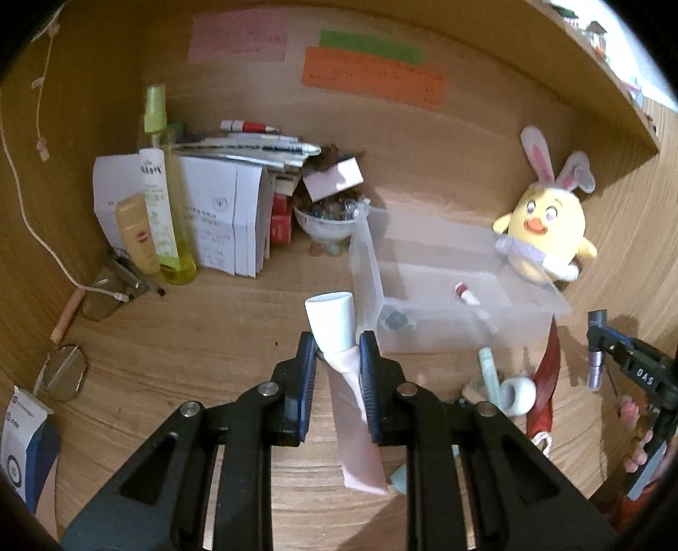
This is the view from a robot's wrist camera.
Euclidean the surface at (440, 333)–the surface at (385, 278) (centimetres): 12.4
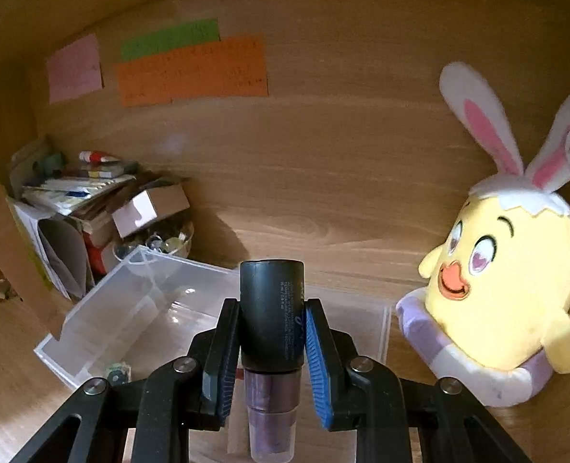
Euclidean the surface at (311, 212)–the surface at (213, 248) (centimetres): 15.3
